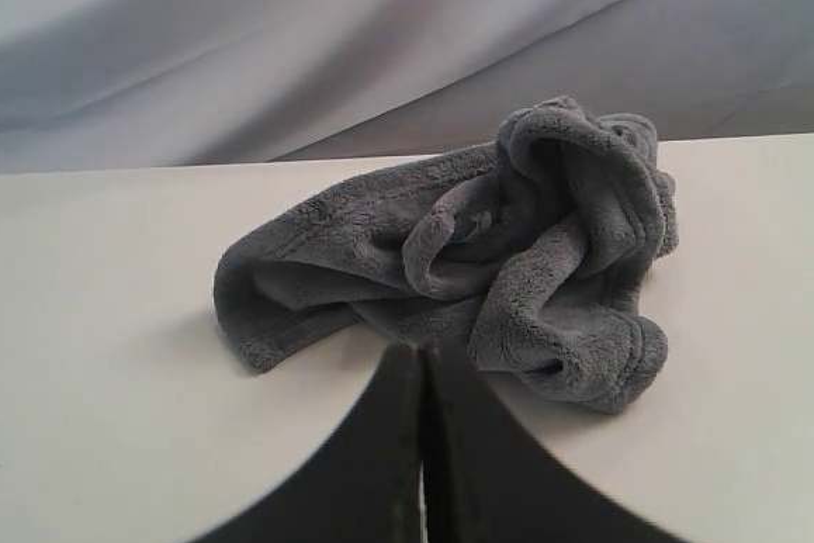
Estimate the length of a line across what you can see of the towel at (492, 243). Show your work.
Actual size: about 23.8 cm
Opposite edges: (276, 219), (650, 262)
Size in pixels = sqrt((650 - 276)^2 + (262 - 219)^2) = 376 px
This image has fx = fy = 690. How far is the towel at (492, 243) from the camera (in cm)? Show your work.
Depth = focal length * actual size / size in pixels = 690 * 23.8 / 376 = 43.7 cm
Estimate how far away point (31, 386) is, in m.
0.438
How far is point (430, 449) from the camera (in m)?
0.099
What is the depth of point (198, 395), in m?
0.418
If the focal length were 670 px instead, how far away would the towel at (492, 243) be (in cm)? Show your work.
Depth = focal length * actual size / size in pixels = 670 * 23.8 / 376 = 42.4 cm
